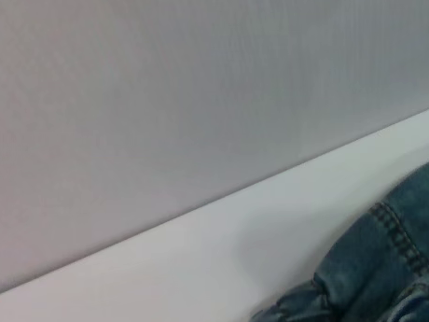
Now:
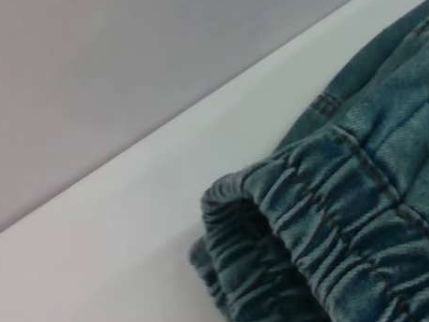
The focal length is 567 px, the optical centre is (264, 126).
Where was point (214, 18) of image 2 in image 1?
[301, 110]
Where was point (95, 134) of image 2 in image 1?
[176, 188]
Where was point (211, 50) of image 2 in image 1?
[290, 135]
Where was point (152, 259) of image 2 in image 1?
[207, 311]
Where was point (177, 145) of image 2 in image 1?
[243, 210]
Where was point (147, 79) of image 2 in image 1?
[232, 151]
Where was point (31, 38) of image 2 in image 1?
[156, 107]
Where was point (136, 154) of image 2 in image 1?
[205, 211]
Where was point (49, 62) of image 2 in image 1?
[163, 126]
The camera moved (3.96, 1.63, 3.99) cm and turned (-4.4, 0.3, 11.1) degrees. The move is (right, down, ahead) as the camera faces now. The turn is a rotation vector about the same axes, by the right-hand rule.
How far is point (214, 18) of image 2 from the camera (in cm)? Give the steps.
Same point in image 1: (301, 110)
Lens distortion: small
Corrected for the turn = (301, 110) rotated by (4.4, -0.3, -11.1) degrees = (290, 60)
Disparity in x = 290 - 214 = 76 px
Pixels from centre = 290 - 264 = 26 px
Depth = (focal length * move right - pixels from centre * move ahead) / disparity = (567 * 3.96 - 26 * 3.99) / 76 = (2245.32 - 103.74) / 76 = 2141.58 / 76 = 28.2 cm
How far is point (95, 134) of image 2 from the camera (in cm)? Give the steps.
Same point in image 1: (176, 188)
Lens distortion: small
Corrected for the turn = (176, 188) rotated by (4.4, -0.3, -11.1) degrees = (183, 160)
Disparity in x = 183 - 95 = 88 px
Pixels from centre = 183 - 264 = -81 px
Depth = (focal length * move right - pixels from centre * move ahead) / disparity = (567 * 3.96 - (-81) * 3.99) / 88 = (2245.32 - (-323.19)) / 88 = 2568.51 / 88 = 29.2 cm
